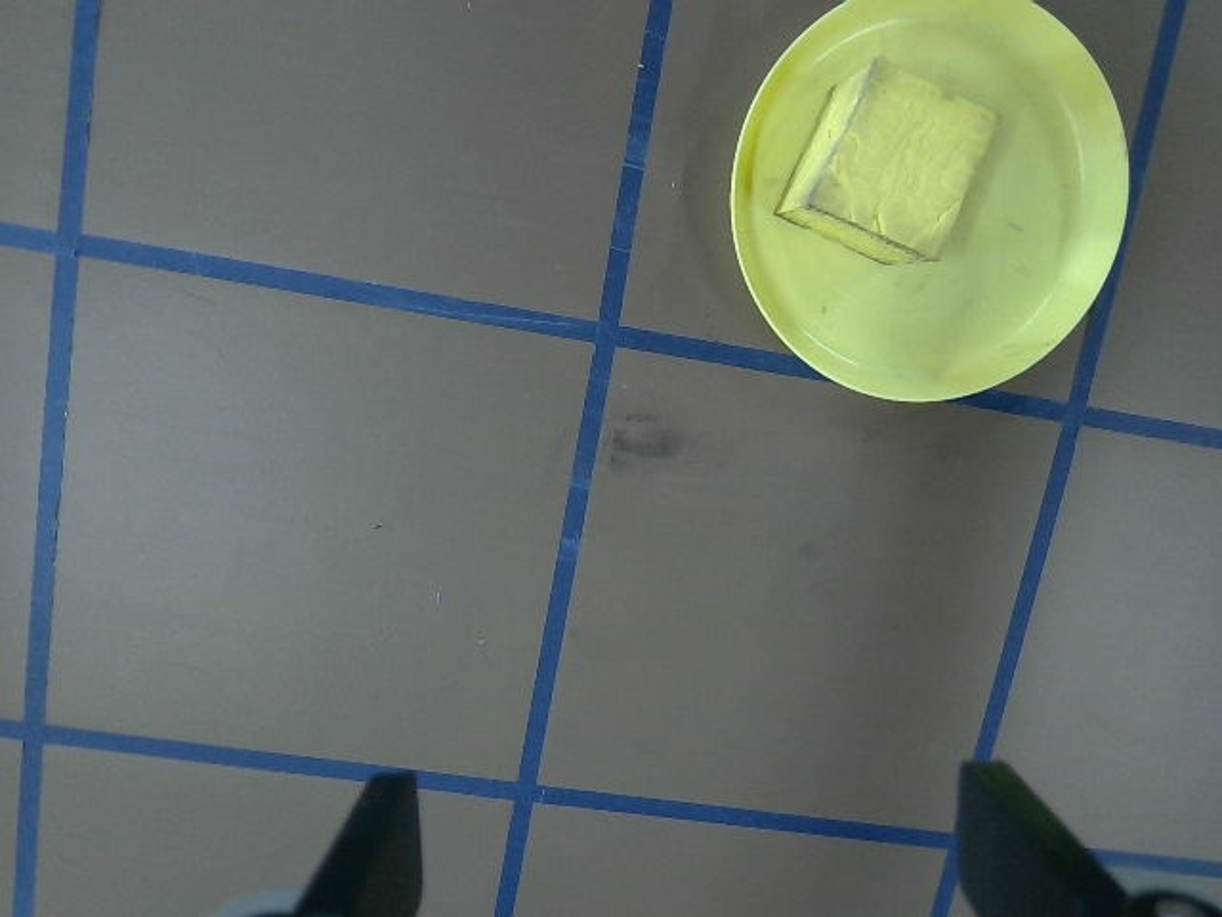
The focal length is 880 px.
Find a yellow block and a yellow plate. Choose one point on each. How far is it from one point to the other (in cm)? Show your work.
Yellow block: pixel (890, 157), depth ≈ 34.9 cm
Yellow plate: pixel (1041, 287), depth ≈ 42.3 cm
Difference in the image plane ≈ 10.2 cm
Depth difference = 42.3 - 34.9 = 7.4 cm
Straight-line distance = sqrt(difference in the image plane^2 + depth difference^2) = sqrt(10.2^2 + 7.4^2) = 12.6 cm
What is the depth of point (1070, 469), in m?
0.445
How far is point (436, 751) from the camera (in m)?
0.448
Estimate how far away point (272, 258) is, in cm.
39.9
